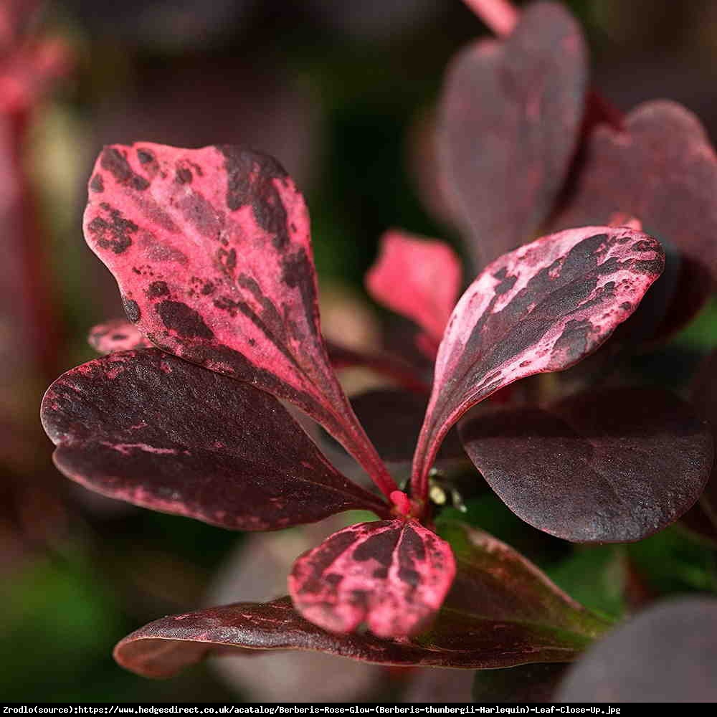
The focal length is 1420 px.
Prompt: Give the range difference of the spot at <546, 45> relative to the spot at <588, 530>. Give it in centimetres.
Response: 3.3cm

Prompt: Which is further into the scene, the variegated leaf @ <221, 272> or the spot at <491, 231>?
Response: the spot at <491, 231>

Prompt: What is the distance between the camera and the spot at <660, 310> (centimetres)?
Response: 9.4cm

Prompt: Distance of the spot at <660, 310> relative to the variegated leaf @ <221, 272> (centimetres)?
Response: 3.0cm

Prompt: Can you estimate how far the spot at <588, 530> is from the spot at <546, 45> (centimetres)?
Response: 4.7cm

